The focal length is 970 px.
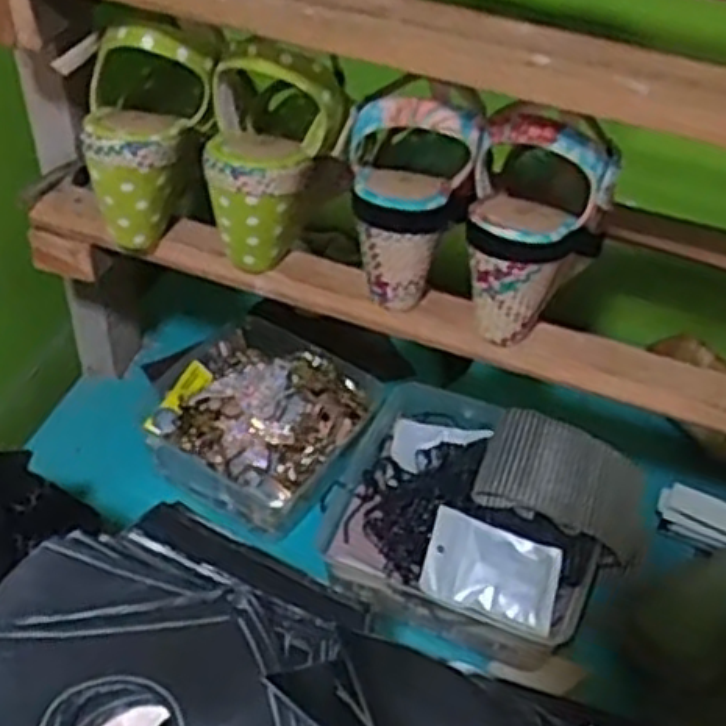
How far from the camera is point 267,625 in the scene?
0.562 meters

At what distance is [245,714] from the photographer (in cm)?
52.3

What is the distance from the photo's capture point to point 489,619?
2.279 ft

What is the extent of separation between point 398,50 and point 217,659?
13.38 inches

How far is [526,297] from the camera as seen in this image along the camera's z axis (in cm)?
57.2

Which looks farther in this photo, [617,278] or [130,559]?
[617,278]

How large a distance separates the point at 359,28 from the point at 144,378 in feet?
1.578

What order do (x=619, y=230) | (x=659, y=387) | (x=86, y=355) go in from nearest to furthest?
1. (x=659, y=387)
2. (x=619, y=230)
3. (x=86, y=355)

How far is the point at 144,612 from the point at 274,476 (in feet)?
0.743

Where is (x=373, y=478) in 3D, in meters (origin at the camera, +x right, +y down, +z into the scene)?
(0.009, 0.094, 0.793)

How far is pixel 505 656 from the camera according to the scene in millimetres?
719

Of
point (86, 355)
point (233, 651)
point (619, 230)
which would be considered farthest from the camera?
point (86, 355)

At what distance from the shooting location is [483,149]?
1.863 feet

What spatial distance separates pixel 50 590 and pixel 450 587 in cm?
27.3

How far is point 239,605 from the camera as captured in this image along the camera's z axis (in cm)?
56.2

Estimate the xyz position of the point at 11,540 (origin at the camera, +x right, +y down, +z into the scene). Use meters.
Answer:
(-0.207, 0.105, 0.581)

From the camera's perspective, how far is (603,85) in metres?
0.479

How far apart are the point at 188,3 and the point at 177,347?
438mm

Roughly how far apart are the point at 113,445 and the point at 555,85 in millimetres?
525

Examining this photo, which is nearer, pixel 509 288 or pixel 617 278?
pixel 509 288

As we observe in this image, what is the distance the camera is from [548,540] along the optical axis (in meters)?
0.728

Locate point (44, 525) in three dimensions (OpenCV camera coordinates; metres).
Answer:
(-0.193, 0.098, 0.595)

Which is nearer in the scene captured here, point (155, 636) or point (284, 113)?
point (155, 636)
